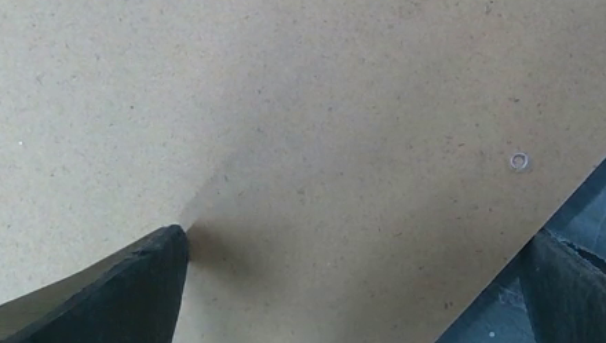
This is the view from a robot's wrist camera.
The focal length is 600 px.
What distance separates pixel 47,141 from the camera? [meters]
It's about 0.173 m away.
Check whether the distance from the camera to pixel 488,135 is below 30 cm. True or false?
true
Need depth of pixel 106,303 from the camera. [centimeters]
Pixel 106,303 sits about 10.6 cm away.
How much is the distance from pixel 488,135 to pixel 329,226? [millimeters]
Around 47 mm, point to point.
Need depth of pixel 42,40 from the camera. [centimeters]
It's roughly 17.3 cm from the lens.
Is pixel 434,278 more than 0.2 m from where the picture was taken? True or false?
false
